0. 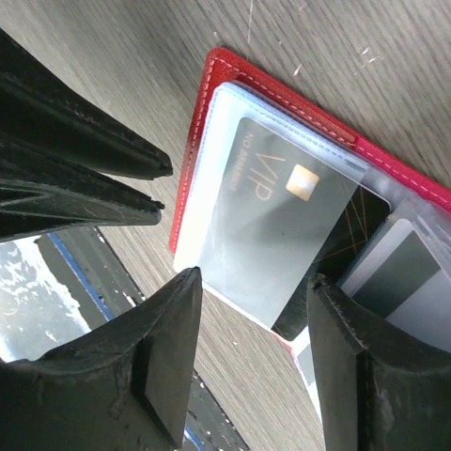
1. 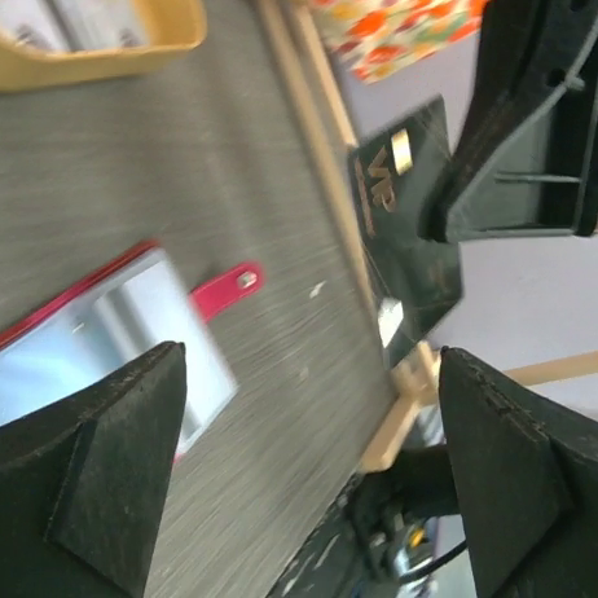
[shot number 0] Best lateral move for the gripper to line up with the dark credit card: right.
